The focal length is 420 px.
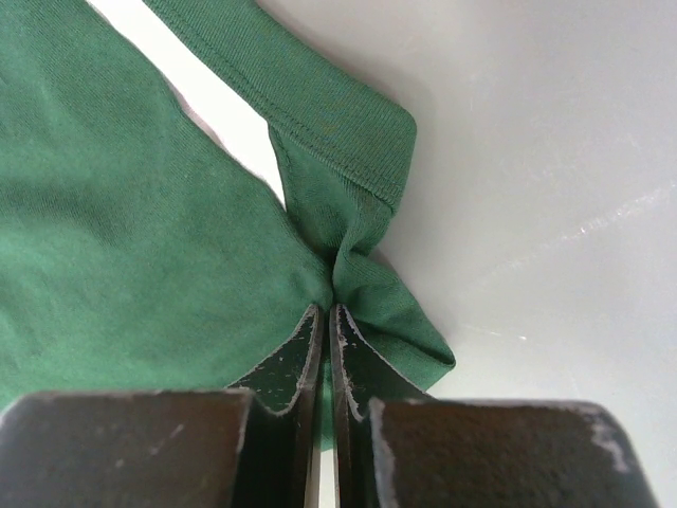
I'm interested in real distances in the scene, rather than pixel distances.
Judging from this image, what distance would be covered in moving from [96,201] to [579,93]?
0.542ft

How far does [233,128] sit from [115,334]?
0.333ft

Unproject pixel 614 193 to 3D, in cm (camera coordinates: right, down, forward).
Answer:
(8.0, -1.9, 11.9)

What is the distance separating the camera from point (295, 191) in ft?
0.463

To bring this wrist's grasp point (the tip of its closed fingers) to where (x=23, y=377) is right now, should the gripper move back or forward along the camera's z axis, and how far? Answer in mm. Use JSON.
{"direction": "forward", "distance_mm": 46}

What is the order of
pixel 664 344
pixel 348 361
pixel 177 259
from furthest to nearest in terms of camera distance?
1. pixel 177 259
2. pixel 664 344
3. pixel 348 361

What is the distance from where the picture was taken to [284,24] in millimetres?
126

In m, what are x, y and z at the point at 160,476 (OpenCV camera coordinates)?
(-0.013, 0.016, 0.030)

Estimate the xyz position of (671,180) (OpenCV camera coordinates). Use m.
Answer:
(0.093, -0.022, 0.114)

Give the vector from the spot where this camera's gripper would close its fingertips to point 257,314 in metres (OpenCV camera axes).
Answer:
(-0.027, 0.002, 0.009)

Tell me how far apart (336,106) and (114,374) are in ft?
0.493

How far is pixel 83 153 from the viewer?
0.496 ft

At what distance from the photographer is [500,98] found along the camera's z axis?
11.8 cm

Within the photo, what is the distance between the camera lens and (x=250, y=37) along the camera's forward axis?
0.126 m

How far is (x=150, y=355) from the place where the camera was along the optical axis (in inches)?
6.83

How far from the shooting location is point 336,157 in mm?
128

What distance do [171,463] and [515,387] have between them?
14.0 cm

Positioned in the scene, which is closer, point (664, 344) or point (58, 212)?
point (664, 344)

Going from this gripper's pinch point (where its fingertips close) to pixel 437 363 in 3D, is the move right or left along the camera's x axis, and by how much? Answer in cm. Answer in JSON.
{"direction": "right", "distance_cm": 3.9}

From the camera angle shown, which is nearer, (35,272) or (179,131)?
(179,131)

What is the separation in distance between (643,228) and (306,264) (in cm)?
10.4

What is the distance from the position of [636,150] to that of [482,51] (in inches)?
2.01

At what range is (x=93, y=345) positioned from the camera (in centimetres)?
17.7

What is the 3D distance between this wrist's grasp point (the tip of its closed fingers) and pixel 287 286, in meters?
0.018

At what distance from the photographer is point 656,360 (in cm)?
13.1

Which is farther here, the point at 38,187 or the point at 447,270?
the point at 38,187

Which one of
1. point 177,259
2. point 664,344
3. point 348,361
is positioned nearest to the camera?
point 348,361
